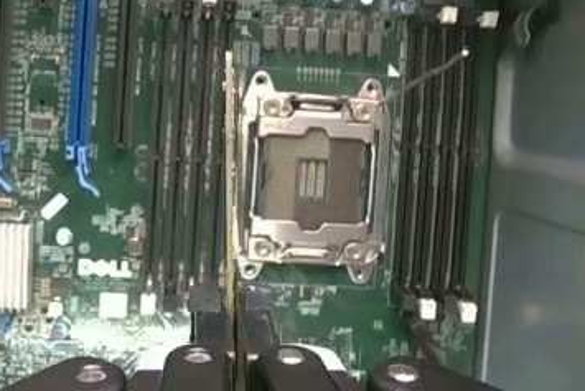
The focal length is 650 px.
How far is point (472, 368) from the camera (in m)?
0.33
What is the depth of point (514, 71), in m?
0.32
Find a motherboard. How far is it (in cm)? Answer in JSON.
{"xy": [208, 84], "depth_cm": 32.1}
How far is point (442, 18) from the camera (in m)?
0.31
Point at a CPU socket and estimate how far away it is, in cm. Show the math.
Pixel: (313, 150)
Endpoints: (309, 265), (315, 95)
Span in pixels = √((315 - 309)² + (265 - 95)²) = 170 px
Actual span ≈ 8.4 cm
Distance = focal length · actual span / span in pixels = 650 · 8.4 / 170 = 32.1 cm
